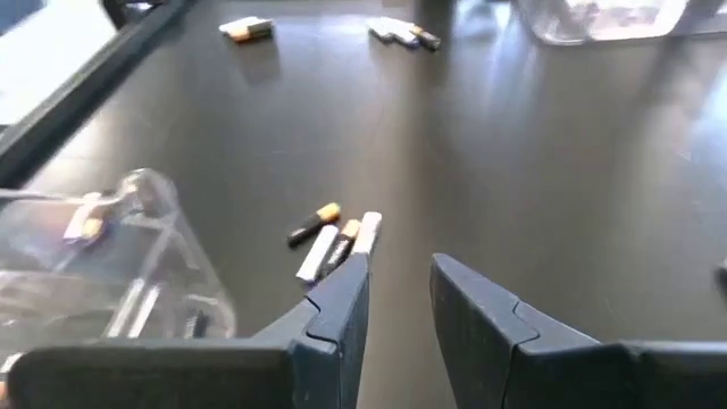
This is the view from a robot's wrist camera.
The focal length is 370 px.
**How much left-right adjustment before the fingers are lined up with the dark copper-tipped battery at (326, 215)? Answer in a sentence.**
The horizontal offset in the image from the tool tip to the dark copper-tipped battery at (326, 215) is 4.0 cm left.

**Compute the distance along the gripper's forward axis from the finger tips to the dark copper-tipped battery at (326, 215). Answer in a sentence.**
Moving straight along its axis, the tool tip reaches the level of the dark copper-tipped battery at (326, 215) after 15.4 cm.

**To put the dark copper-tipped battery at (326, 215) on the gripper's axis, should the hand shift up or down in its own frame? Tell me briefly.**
Shift down.

